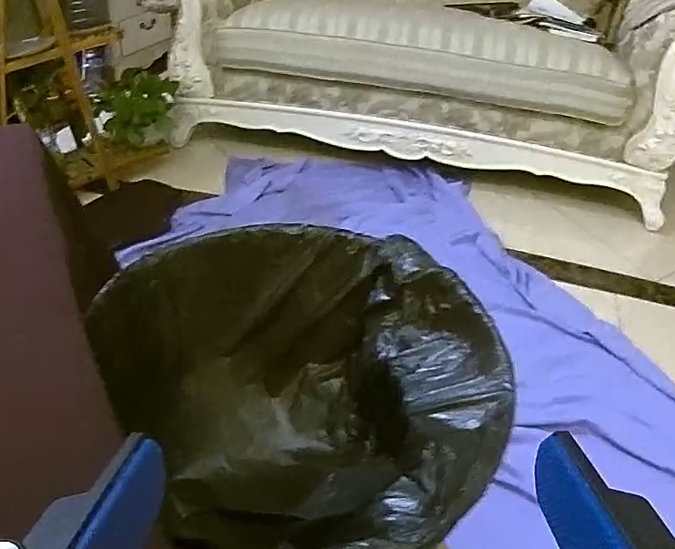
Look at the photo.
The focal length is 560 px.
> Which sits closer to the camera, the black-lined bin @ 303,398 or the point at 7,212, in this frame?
point at 7,212
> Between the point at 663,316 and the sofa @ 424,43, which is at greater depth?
sofa @ 424,43
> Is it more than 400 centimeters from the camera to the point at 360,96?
No.
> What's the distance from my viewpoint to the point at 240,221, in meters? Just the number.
1.450
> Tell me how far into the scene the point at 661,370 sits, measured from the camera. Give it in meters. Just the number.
1.023
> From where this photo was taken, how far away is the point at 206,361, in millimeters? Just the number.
424
